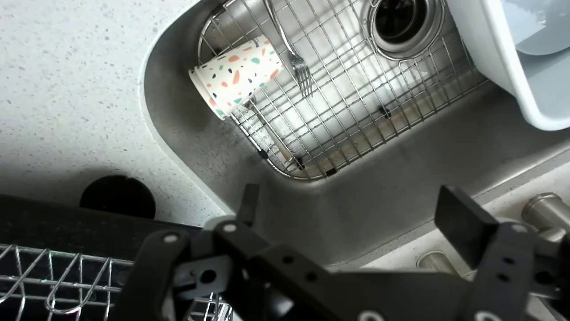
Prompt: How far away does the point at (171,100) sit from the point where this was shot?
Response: 427 millimeters

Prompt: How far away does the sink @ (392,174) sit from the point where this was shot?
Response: 581 millimeters

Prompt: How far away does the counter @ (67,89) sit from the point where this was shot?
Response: 308 millimeters

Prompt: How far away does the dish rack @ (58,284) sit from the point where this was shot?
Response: 286 millimeters

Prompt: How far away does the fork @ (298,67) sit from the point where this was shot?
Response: 539 millimeters

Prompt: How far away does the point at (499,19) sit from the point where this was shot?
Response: 346 millimeters

